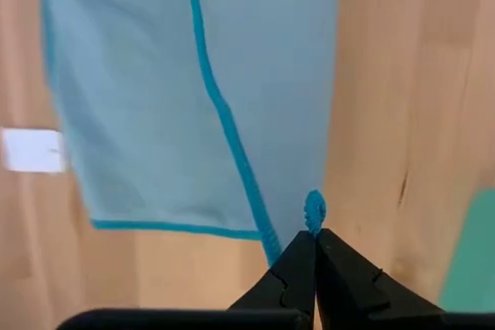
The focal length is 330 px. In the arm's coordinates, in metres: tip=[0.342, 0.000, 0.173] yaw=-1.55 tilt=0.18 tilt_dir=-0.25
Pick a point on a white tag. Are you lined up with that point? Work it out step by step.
White tag: at (31, 151)
Spot straight below the gripper: (282, 170)
Error right in the image: about -0.211 m
Error up in the image: about 0.017 m
Image right, in the arm's axes = (cos(yaw), sin(yaw)) = (cos(-1.55), sin(-1.55)) = (0.021, -1.000)
Image up, in the arm's axes = (-sin(yaw), cos(yaw)) = (1.000, 0.021)
Move = error right * image right + error up * image up = -0.211 * (0.021, -1.000) + 0.017 * (1.000, 0.021) = (0.013, 0.211) m
Goal = tip + move = (0.342, 0.000) + (0.013, 0.211) = (0.355, 0.211) m
Length of the move = sqrt(0.013^2 + 0.211^2) = 0.211 m
Lined up (within 0.02 m)? 0.211 >= 0.02, so no
